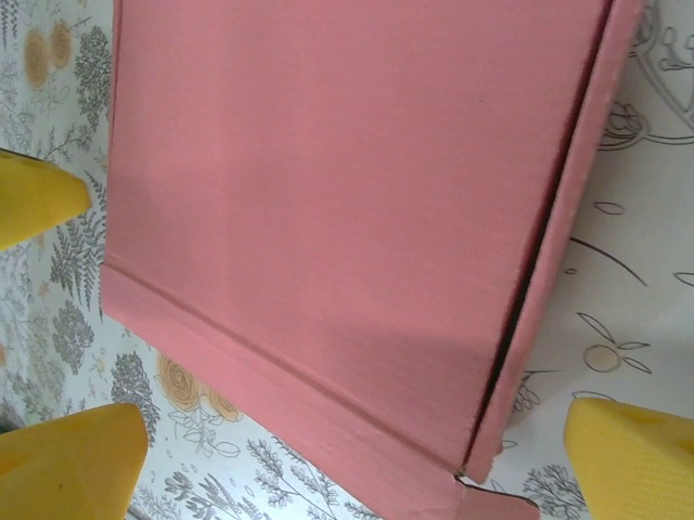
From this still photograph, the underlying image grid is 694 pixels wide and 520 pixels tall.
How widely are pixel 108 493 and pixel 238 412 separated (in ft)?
0.450

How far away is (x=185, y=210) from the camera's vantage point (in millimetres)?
167

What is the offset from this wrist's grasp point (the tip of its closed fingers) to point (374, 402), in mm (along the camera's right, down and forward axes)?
(6, 6, 31)

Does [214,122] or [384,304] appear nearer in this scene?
[384,304]

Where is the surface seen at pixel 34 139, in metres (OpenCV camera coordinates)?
(-0.239, -0.091, 0.317)

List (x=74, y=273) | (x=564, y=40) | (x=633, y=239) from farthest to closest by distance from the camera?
(x=74, y=273), (x=633, y=239), (x=564, y=40)

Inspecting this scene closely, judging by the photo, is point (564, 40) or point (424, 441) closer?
point (564, 40)

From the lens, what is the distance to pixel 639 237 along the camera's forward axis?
10.9 cm

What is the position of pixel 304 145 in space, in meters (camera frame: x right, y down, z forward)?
(-0.014, -0.035, 0.130)

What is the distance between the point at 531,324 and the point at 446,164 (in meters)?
0.044

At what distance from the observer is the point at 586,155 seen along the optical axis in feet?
0.292

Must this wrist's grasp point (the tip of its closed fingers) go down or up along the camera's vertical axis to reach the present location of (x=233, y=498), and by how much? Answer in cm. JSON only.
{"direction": "down", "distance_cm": 9.3}

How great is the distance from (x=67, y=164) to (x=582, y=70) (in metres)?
0.319

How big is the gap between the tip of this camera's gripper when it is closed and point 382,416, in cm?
3.2

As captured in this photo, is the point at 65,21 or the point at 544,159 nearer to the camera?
the point at 544,159

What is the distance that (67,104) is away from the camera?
280 millimetres

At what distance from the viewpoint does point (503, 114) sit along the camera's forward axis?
9.6 cm

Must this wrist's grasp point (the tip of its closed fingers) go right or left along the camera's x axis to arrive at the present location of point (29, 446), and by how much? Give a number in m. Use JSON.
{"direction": "left", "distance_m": 0.056}

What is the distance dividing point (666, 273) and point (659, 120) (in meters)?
0.038

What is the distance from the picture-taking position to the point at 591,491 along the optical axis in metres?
0.086

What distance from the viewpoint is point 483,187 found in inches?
3.94

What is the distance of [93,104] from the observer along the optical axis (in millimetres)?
261

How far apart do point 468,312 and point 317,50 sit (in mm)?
87

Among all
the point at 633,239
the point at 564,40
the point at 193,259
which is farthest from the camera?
the point at 193,259

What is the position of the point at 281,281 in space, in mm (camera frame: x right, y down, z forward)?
(-23, 7, 141)

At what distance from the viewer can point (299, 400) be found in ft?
0.461

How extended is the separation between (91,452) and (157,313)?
115 mm
